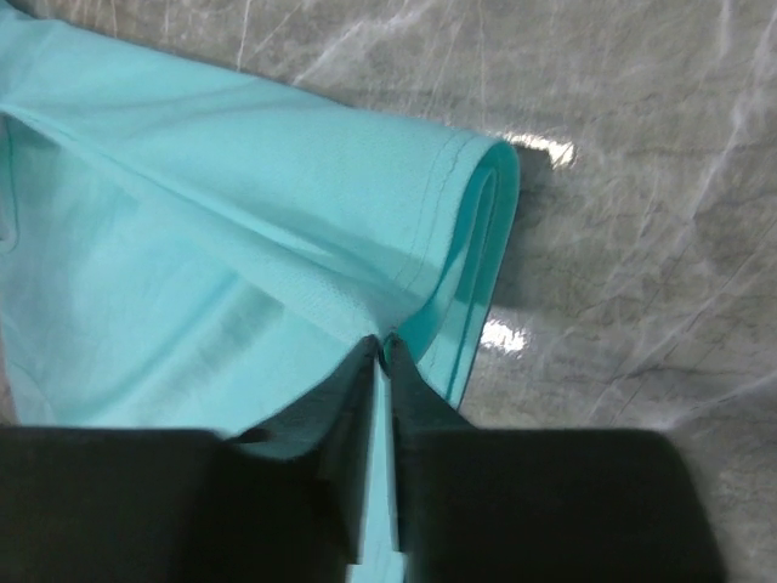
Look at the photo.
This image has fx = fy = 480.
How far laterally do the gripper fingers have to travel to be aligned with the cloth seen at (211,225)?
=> left: 85 mm
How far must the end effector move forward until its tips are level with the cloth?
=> 88 mm
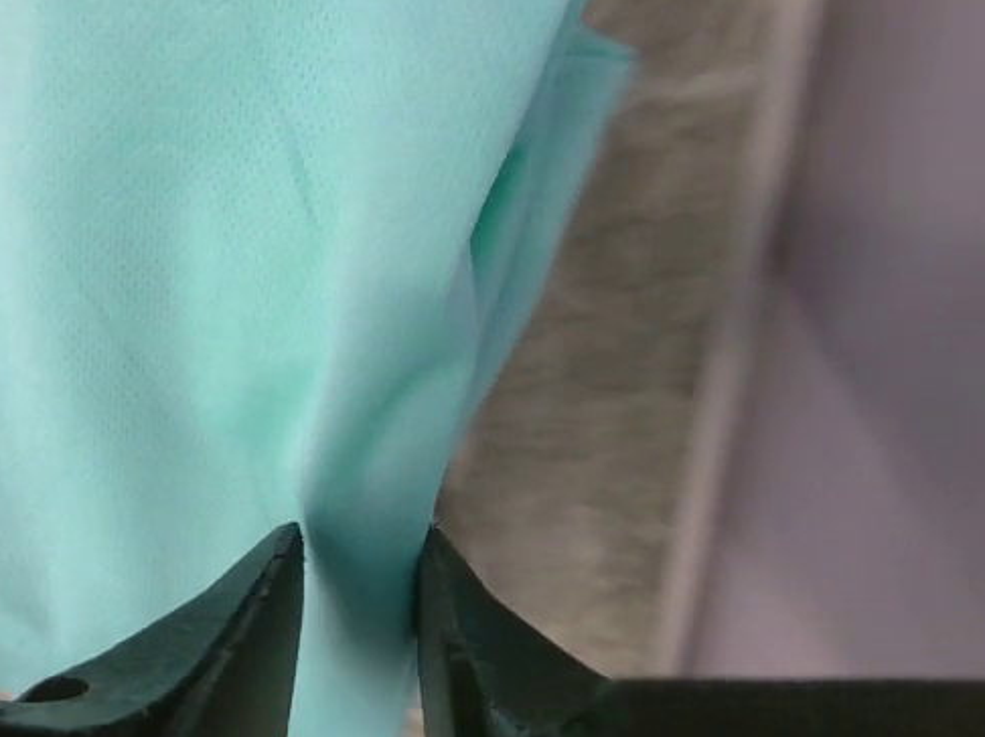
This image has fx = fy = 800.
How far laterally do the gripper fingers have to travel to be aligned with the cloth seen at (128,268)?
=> left: 41 mm
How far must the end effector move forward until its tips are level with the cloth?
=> 34 mm
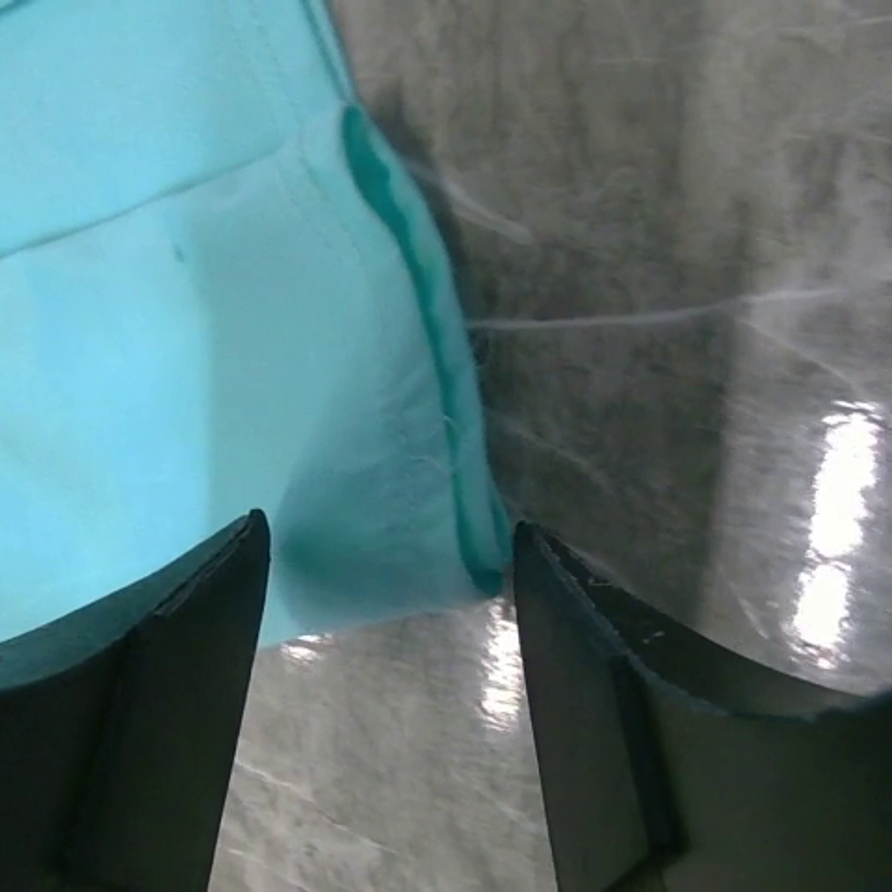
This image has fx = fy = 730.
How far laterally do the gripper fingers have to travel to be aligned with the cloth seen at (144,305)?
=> left: 61 mm
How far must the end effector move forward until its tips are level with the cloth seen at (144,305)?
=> 55 mm
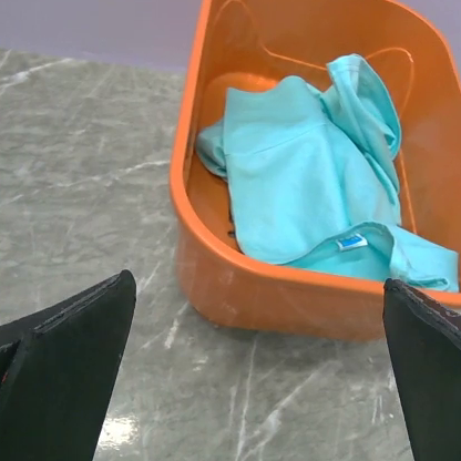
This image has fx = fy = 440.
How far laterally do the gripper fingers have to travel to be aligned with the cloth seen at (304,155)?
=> right: 34 mm
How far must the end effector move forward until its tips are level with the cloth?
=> 274 mm
